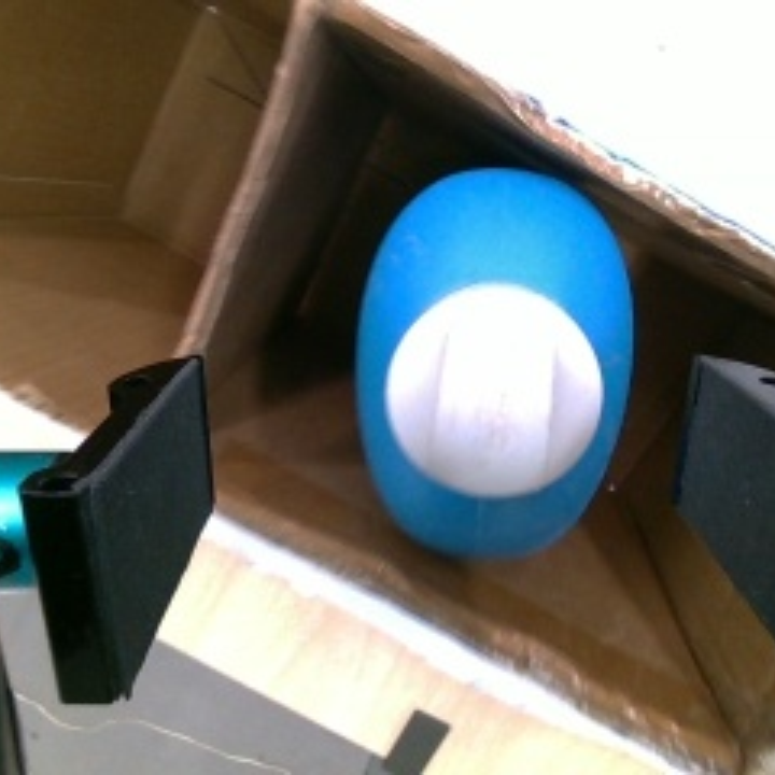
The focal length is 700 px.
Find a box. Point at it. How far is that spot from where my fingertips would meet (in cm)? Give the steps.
Where the fingertips would meet: pixel (444, 434), depth ≈ 11.4 cm
Box: pixel (62, 201), depth ≈ 25.7 cm
Forward = object depth - fingertip depth = 25.7 - 11.4 = 14.3 cm
Right of the fingertips ≈ -12.8 cm
Down from the fingertips ≈ -7.6 cm
Distance = sqrt(forward^2 + right^2 + down^2) = sqrt(14.3^2 + (-12.8)^2 + (-7.6)^2) = 20.6 cm
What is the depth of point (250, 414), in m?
0.190
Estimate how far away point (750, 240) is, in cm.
11.9
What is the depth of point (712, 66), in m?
0.260
